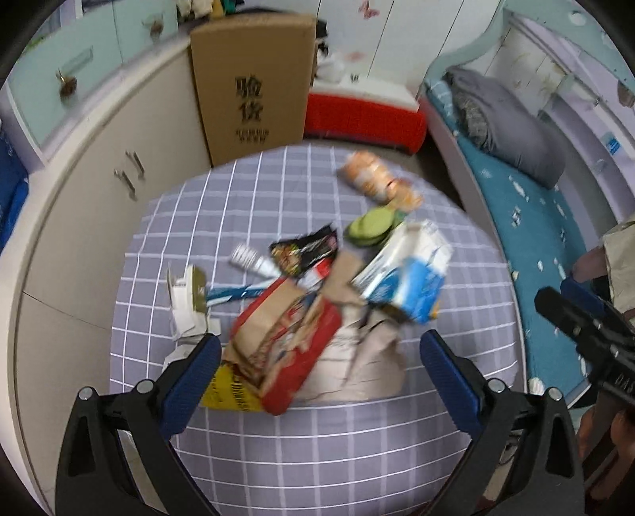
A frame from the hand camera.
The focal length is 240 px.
**Measured from the camera, is the spot at pixel [229, 85] farther than the spot at pixel [166, 306]?
(1) No
(2) Yes**
(2)

**Tell me: the spot at pixel [396, 101] or the spot at pixel [504, 210], which is nearer the camera?
(1) the spot at pixel [396, 101]
(2) the spot at pixel [504, 210]**
(2)

**What depth would a depth sensor at the camera report for the spot at pixel [416, 229]?
(1) 40.4 inches
(2) 20.5 inches
(3) 5.3 inches
(4) 10.4 inches**
(4)

